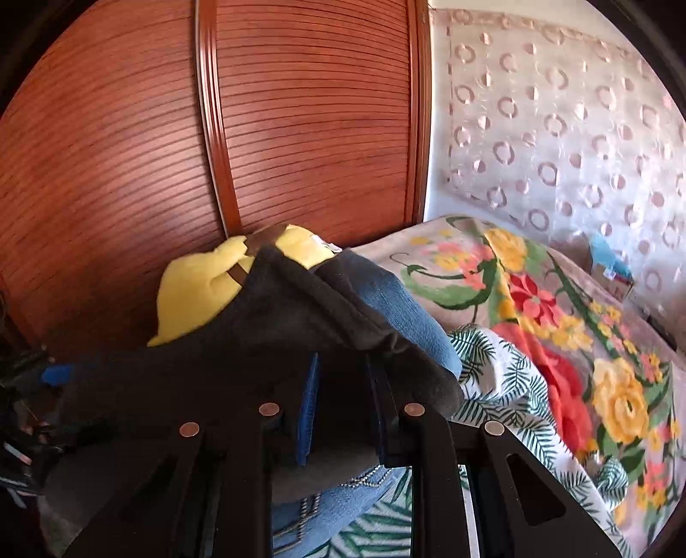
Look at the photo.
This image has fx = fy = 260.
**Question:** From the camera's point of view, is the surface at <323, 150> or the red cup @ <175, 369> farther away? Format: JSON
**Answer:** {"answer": null}

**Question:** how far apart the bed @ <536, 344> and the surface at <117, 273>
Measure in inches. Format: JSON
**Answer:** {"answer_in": 42.0}

